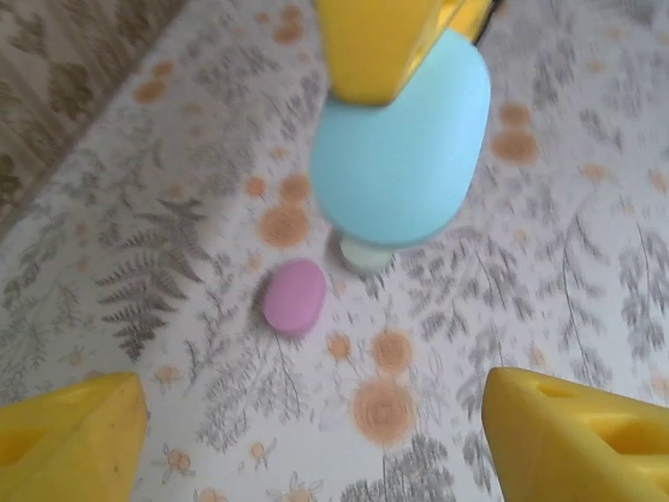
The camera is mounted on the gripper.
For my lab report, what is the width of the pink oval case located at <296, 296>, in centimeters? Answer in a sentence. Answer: The span of the pink oval case located at <296, 296> from edge to edge is 4.3 cm.
